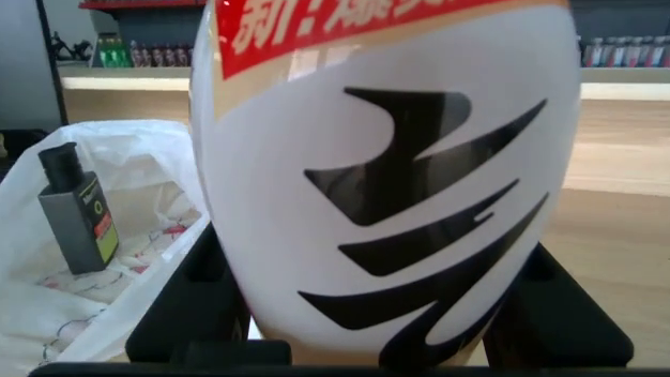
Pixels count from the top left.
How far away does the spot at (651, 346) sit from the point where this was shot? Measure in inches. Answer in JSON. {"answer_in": 11.2}
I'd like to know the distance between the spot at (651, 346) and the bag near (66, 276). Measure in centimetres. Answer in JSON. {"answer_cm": 57.5}
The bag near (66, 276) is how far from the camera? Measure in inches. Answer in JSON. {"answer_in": 15.5}
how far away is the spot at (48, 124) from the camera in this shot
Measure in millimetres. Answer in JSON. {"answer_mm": 600}
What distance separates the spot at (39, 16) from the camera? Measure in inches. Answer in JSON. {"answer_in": 22.2}
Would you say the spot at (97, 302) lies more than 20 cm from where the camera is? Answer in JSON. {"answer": true}
